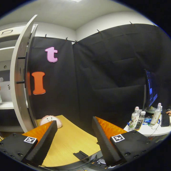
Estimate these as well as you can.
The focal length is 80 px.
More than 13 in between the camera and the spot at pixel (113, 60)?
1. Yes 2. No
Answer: 1
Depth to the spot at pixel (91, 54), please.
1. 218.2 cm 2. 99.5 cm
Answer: 2
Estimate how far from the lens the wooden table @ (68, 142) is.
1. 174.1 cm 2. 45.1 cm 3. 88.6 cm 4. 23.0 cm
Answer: 2
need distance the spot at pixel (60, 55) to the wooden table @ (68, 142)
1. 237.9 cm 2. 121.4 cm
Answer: 2
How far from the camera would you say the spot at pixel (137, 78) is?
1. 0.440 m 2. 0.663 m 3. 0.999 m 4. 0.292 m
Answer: 2
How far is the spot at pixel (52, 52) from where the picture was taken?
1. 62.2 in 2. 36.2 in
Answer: 2
